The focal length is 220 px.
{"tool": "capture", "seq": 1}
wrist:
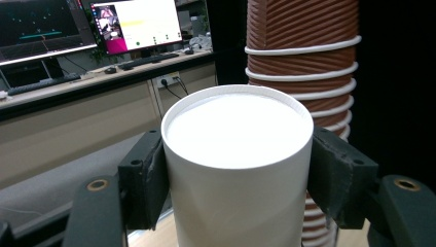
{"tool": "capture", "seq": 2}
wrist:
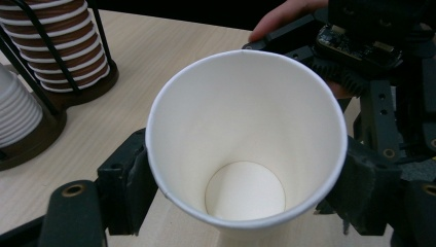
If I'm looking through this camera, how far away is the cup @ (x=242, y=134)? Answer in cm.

12 centimetres

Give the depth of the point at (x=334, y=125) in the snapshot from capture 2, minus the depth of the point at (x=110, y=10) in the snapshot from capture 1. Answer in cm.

-140 centimetres

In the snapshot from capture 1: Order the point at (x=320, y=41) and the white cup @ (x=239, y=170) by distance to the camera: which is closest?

the white cup @ (x=239, y=170)

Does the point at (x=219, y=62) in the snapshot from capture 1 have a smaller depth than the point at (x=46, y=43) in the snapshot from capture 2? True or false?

false

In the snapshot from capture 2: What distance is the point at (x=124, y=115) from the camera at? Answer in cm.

27 centimetres

